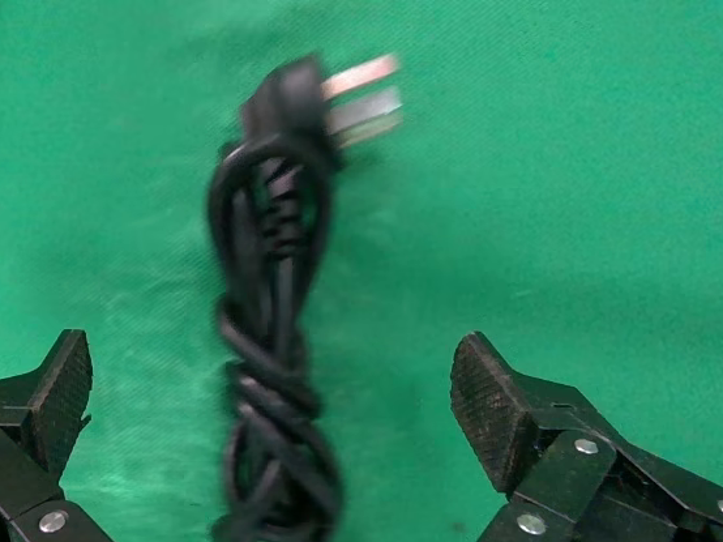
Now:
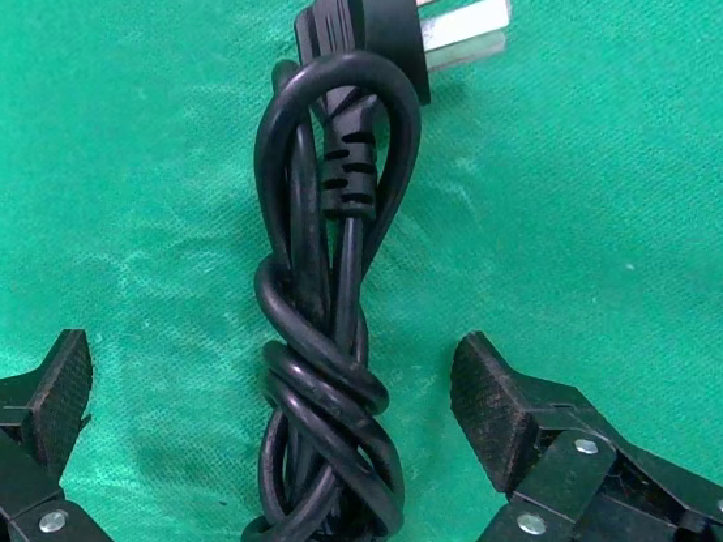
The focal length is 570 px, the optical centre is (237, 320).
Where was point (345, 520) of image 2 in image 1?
[296, 509]
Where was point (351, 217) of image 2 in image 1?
[287, 257]
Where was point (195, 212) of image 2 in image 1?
[167, 259]
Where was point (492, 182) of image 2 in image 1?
[407, 229]
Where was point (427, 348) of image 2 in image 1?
[365, 366]
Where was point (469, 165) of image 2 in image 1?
[385, 216]
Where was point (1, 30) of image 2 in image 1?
[11, 119]
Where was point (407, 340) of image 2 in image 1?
[347, 360]
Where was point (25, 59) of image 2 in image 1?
[30, 141]
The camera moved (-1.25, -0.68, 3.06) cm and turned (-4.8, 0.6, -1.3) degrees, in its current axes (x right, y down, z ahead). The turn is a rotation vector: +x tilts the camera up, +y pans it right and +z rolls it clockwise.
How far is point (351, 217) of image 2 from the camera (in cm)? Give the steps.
In image 1: (287, 257)
Lens distortion: small
Without the rotation = (287, 257) rotated by (4.8, -0.6, 1.3) degrees = (284, 209)
Disparity in x = 284 - 351 = -67 px
Pixels from centre = 284 - 237 = 47 px
Depth = (focal length * move right - pixels from centre * move ahead) / disparity = (570 * (-1.25) - 47 * 3.06) / (-67) = (-712.5 - 143.82) / (-67) = -856.32 / (-67) = 12.8 cm
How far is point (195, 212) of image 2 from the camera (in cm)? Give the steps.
In image 1: (167, 259)
Lens distortion: small
Without the rotation = (167, 259) rotated by (4.8, -0.6, 1.3) degrees = (162, 208)
Disparity in x = 162 - 195 = -33 px
Pixels from centre = 162 - 237 = -75 px
Depth = (focal length * move right - pixels from centre * move ahead) / disparity = (570 * (-1.25) - (-75) * 3.06) / (-33) = (-712.5 - (-229.5)) / (-33) = -483 / (-33) = 14.6 cm
